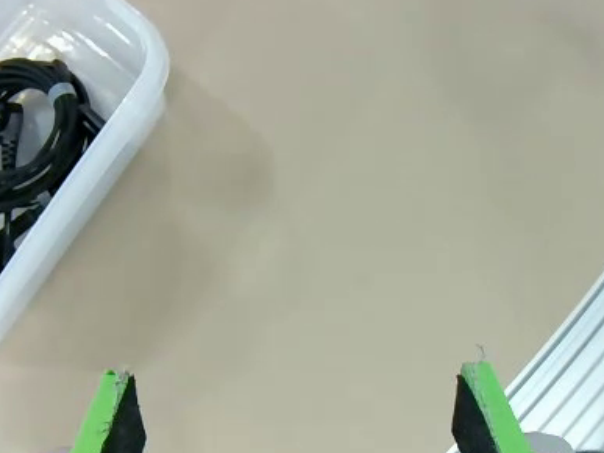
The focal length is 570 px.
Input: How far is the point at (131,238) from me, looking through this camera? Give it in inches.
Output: Estimated at 17.4 in.
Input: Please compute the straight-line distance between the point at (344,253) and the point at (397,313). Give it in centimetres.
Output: Best guess: 6.4 cm.
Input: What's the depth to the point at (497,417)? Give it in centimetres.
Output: Its depth is about 11.3 cm.
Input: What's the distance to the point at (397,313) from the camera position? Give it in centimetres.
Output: 44.3 cm or so.
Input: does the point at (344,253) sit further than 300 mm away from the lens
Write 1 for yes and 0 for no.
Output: 1
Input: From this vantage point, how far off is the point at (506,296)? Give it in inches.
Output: The point at (506,296) sits about 17.6 in away.
